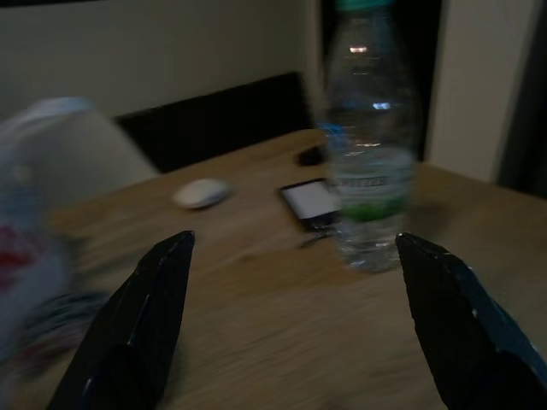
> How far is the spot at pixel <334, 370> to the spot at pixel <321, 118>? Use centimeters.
17.1 cm
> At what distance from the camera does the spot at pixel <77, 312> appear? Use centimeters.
23.4 cm
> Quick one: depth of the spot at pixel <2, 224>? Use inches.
10.3 in
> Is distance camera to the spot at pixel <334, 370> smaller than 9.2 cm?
no
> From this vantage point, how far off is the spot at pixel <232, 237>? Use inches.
14.0 in
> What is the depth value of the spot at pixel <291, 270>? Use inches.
11.8 in
